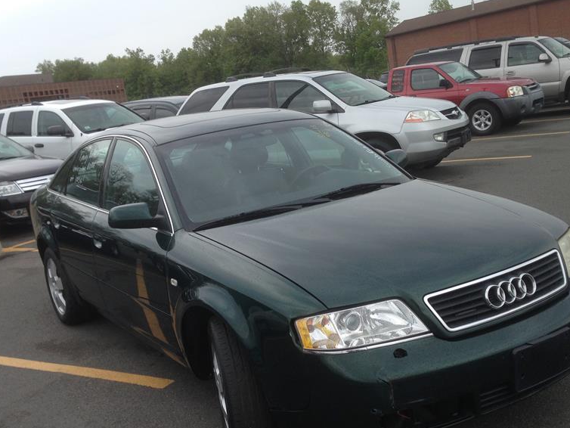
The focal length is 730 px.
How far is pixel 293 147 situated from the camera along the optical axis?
15.0ft

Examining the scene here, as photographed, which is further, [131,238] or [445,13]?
[445,13]

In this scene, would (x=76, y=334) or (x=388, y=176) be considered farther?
(x=76, y=334)

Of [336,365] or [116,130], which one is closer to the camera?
[336,365]

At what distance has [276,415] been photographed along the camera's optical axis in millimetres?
3155

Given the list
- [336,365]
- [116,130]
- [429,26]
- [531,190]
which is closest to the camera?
[336,365]

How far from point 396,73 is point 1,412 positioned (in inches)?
528

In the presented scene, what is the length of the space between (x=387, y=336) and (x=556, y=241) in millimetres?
1064

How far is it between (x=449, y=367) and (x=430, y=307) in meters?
0.25

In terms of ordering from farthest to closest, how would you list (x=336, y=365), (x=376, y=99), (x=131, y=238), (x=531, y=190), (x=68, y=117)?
1. (x=68, y=117)
2. (x=376, y=99)
3. (x=531, y=190)
4. (x=131, y=238)
5. (x=336, y=365)

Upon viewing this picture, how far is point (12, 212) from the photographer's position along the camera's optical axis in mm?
10716

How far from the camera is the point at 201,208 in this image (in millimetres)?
4008

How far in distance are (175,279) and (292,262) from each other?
0.80 metres

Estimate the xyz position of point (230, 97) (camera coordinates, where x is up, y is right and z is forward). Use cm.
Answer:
(186, -88, 1175)

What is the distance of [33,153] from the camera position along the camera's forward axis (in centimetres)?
1293

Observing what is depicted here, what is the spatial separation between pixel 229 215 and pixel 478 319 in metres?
1.56

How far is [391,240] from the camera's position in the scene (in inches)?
130

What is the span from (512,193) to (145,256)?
20.9 feet

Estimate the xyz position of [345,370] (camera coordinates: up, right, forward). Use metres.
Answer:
(-0.61, 0.24, 2.83)

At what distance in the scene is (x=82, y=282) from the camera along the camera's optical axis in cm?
532

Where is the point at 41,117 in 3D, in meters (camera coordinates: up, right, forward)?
(1.91, -4.81, 14.56)

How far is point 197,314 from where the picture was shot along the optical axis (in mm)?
3619

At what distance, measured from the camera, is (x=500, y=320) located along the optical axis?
294 centimetres
